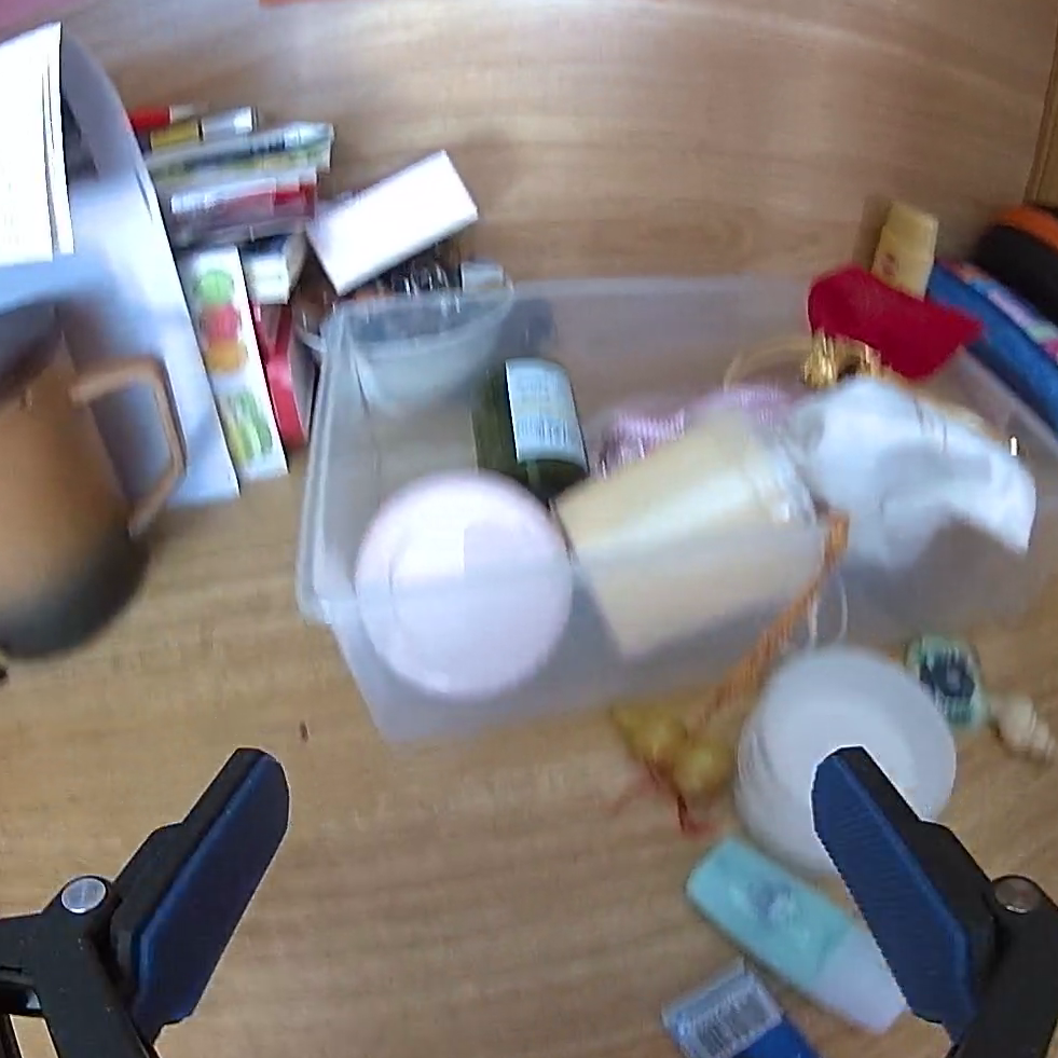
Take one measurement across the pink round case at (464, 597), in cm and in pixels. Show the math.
Physical size ≈ 6.3 cm
Endpoints: (464, 473), (464, 700)
Size in the image = 700 - 473 = 227 px
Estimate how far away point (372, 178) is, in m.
0.298
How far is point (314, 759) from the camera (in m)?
0.190
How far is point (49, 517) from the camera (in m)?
0.177
